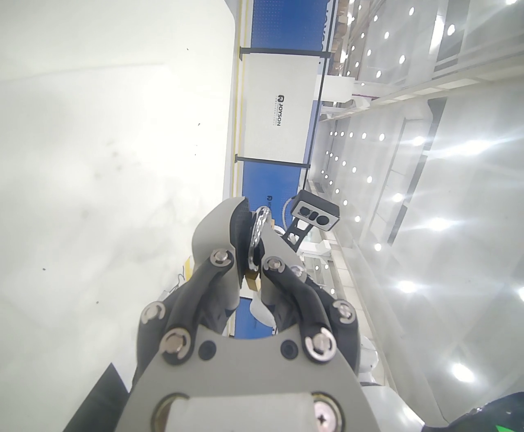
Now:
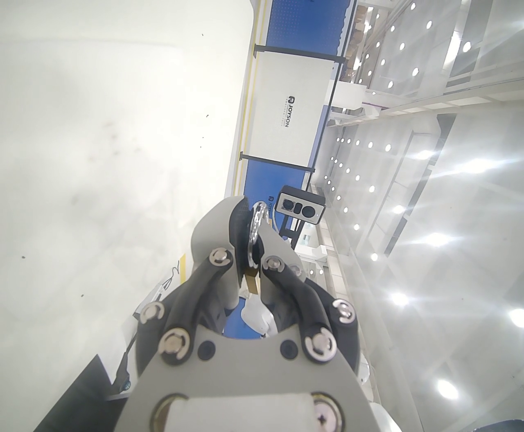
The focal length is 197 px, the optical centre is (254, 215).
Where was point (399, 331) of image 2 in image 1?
[409, 319]
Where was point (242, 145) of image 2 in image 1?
[236, 147]
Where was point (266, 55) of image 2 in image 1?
[252, 57]
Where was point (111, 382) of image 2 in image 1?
[128, 390]
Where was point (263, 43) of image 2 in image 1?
[248, 45]
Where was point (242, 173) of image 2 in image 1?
[239, 174]
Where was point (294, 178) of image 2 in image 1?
[291, 175]
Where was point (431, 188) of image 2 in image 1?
[428, 173]
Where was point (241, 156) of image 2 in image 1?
[236, 158]
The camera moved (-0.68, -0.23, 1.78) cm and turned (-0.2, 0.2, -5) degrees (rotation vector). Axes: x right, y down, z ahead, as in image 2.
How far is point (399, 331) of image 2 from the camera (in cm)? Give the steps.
Match in image 1: (409, 319)
Lens distortion: too large to triangulate
Depth by eye: about 415.5 cm
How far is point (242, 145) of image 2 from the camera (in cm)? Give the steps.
Match in image 1: (236, 147)
Lens distortion: small
Corrected for the turn = (236, 147) rotated by (0.2, -0.2, 5) degrees = (241, 145)
Shift in x = 241 - 242 = -1 px, too small to triangulate
Depth by eye: about 306.6 cm
